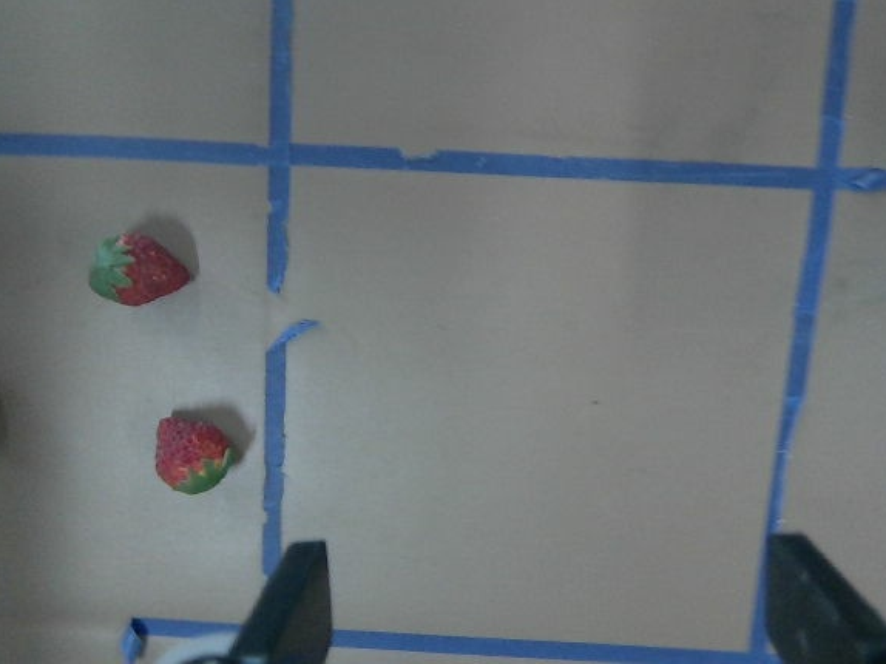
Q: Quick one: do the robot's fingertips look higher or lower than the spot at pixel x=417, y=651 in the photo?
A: higher
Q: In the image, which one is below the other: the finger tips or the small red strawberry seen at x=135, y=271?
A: the finger tips
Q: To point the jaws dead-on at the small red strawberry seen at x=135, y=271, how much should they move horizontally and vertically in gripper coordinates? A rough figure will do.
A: left 16 centimeters, up 5 centimeters
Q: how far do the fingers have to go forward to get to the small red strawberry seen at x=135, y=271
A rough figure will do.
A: 15 centimeters
